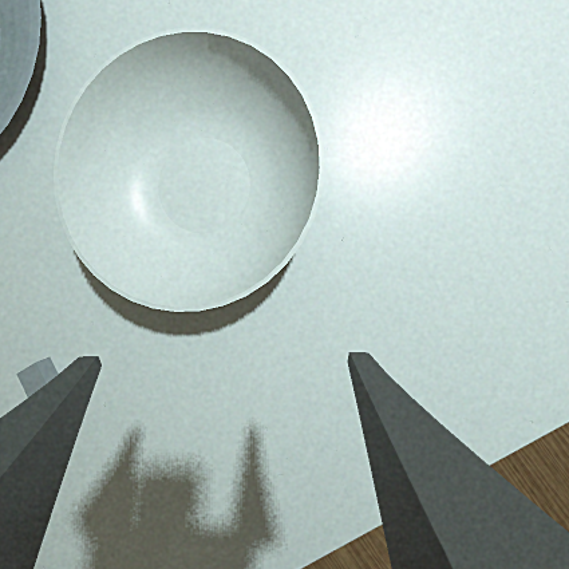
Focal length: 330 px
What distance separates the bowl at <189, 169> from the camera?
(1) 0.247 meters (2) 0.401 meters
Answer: (1) 0.247 meters
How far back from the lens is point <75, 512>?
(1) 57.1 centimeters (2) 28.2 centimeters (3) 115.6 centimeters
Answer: (2) 28.2 centimeters
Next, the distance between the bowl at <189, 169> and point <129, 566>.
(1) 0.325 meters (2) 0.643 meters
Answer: (1) 0.325 meters
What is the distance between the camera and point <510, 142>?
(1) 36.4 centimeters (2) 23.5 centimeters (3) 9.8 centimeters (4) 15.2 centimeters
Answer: (2) 23.5 centimeters
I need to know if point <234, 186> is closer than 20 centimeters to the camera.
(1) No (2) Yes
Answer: (1) No
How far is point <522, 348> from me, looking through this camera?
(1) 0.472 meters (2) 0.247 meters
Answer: (2) 0.247 meters
